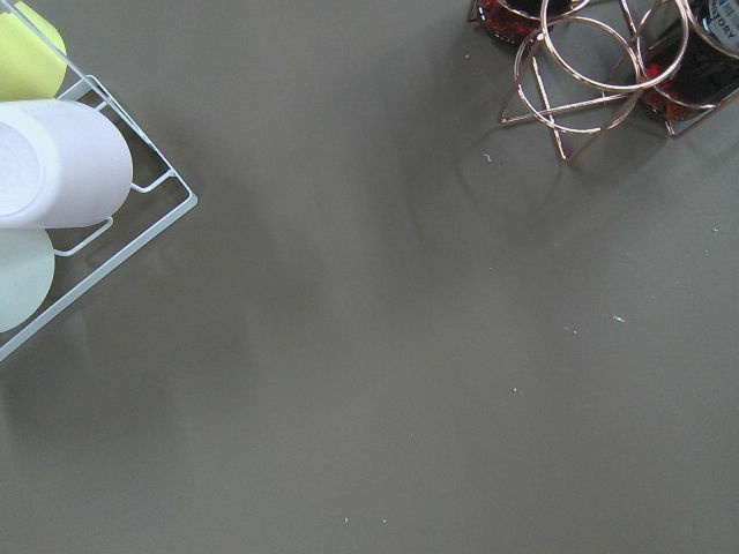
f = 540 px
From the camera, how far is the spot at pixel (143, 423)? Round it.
15 inches
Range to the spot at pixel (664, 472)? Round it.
15 inches
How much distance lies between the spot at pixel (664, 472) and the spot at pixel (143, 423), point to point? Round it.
15 inches
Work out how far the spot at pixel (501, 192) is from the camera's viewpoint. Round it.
16 inches
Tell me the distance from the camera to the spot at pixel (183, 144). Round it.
16 inches
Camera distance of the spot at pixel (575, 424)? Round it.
15 inches
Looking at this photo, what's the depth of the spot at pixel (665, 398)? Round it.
15 inches
